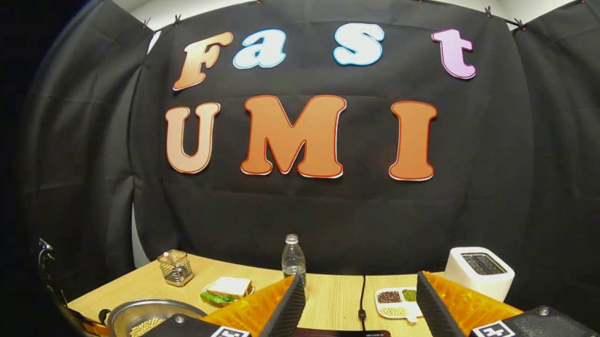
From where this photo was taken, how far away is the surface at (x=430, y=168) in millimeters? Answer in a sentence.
The surface at (x=430, y=168) sits 678 mm from the camera.
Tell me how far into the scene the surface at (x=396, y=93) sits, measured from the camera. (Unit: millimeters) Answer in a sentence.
The camera sees the surface at (x=396, y=93) at a depth of 705 mm.
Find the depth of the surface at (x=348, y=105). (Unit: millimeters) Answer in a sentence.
The distance from the camera to the surface at (x=348, y=105) comes out to 738 mm.
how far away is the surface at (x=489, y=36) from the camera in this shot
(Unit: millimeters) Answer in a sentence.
The range from the camera to the surface at (x=489, y=36) is 611 mm.
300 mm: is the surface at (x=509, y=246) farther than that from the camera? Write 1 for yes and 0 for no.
1
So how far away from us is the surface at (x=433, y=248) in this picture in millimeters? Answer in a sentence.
In camera coordinates, the surface at (x=433, y=248) has a depth of 667 mm.
